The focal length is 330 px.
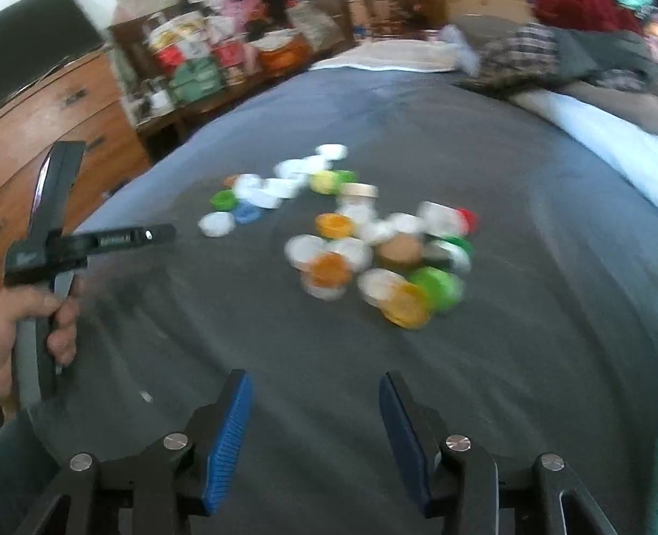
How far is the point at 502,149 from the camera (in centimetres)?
40.9

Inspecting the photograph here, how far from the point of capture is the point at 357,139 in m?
0.450

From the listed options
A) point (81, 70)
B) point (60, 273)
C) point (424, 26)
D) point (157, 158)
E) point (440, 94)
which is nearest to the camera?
point (60, 273)

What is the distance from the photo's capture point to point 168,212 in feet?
1.259

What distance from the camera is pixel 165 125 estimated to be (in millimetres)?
1098

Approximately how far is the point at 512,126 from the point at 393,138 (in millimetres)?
231

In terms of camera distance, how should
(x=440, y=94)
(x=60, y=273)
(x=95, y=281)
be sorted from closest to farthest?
(x=60, y=273) → (x=95, y=281) → (x=440, y=94)

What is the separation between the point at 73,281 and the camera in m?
0.214

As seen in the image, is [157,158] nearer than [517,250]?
No

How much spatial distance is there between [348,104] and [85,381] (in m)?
0.583

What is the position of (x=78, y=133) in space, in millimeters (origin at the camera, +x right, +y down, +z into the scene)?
(-776, -444, 763)

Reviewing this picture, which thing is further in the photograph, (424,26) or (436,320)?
(424,26)

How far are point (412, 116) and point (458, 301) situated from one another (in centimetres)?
39.1

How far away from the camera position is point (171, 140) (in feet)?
3.941

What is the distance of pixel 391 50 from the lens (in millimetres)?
892

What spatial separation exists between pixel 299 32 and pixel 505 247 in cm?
176.4

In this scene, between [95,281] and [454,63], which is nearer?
[95,281]

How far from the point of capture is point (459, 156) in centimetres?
39.6

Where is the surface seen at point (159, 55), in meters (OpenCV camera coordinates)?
(-0.701, -0.924, 1.072)

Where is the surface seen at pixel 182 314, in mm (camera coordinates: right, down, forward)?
(-120, 37, 252)

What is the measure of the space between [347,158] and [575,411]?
37.2 centimetres

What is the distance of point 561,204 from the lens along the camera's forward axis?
310 millimetres

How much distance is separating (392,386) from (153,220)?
1.245 ft
